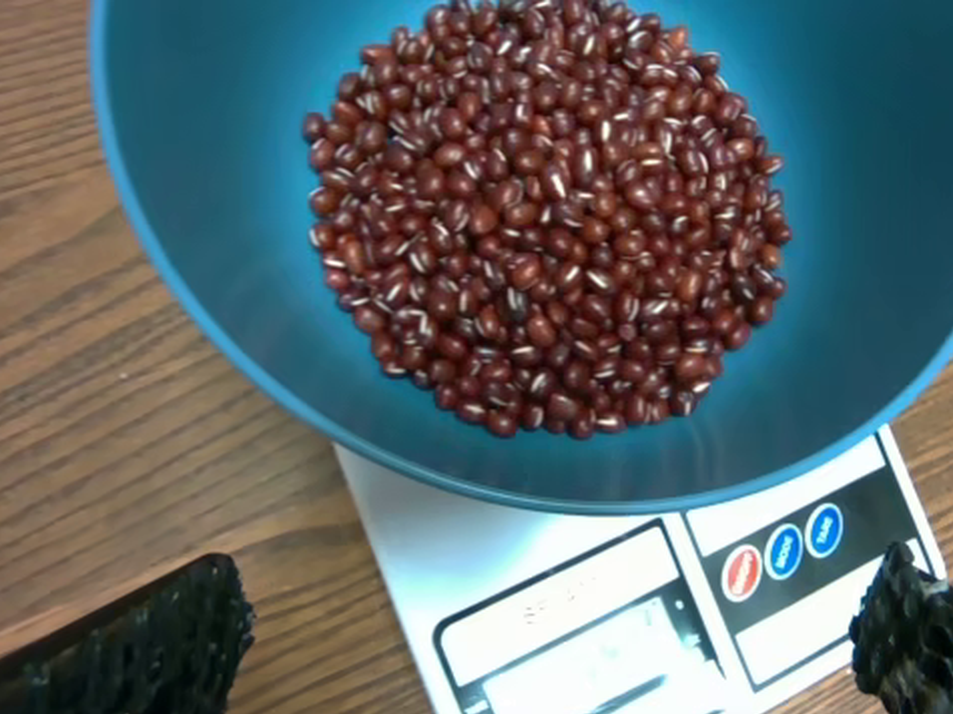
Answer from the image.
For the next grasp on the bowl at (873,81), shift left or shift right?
right
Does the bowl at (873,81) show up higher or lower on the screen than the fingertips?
higher
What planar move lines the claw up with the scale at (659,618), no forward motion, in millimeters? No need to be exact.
right: 26 mm and down: 68 mm
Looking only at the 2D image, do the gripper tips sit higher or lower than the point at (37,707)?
higher
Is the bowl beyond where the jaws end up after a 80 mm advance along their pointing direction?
yes
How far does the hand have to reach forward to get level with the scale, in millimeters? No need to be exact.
58 mm
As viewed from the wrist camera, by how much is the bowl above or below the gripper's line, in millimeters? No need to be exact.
up: 65 mm
